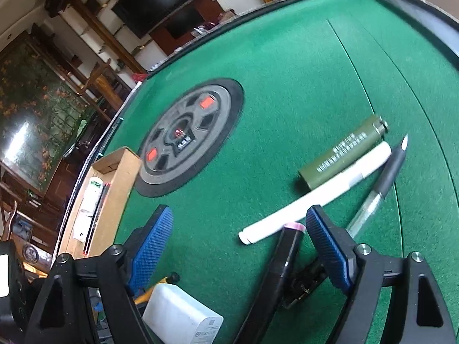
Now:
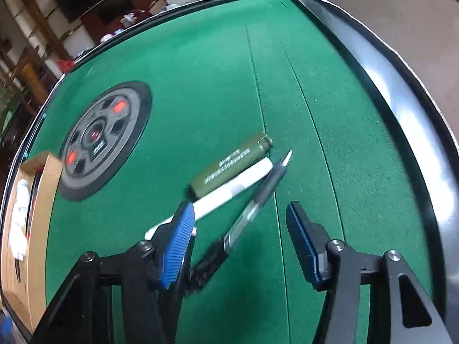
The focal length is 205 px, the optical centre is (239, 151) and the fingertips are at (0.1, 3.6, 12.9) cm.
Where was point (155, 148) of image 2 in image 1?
[251, 140]
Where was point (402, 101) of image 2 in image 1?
out of view
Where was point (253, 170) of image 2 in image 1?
[372, 156]
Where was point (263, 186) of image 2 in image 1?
[384, 174]
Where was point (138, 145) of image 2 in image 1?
[231, 139]
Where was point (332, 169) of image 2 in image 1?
[448, 155]
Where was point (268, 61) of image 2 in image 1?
[361, 49]
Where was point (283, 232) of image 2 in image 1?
[404, 227]
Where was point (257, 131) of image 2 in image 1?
[368, 116]
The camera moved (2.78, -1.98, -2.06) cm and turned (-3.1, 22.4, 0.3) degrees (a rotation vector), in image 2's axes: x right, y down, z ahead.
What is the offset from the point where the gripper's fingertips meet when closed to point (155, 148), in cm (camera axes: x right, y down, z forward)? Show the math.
In image 1: (251, 140)
Lens distortion: small
Corrected for the turn = (251, 140) rotated by (3.1, -22.4, -0.3) degrees = (168, 128)
Parallax in y = 128 − 148 = -20 px
Pixels from centre = 128 − 151 = -23 px
Depth = (focal length × move down − pixels from centre × move ahead) ÷ parallax = (205 × (-1.98) − (-23) × (-2.06)) ÷ (-20) = (-405.9 − 47.38) ÷ (-20) = -453.28 ÷ (-20) = 22.7 cm
Right of the camera ≈ -9.9 cm
Down from the camera ≈ -0.4 cm
From the fingertips = (right, down, depth) − fingertips = (-9.9, -0.4, 22.7) − (0.1, 3.6, 12.9) = (-10.0, -4.0, 9.8) cm
Between the fingers? no
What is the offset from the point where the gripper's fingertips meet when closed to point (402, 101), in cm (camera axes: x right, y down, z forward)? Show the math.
In image 1: out of view, so can't triangulate
Estimated depth ≈ 17.1 cm
Right of the camera ≈ 18.3 cm
Down from the camera ≈ -5.6 cm
From the fingertips = (right, down, depth) − fingertips = (18.3, -5.6, 17.1) − (0.1, 3.6, 12.9) = (18.2, -9.2, 4.2) cm
Between the fingers? no
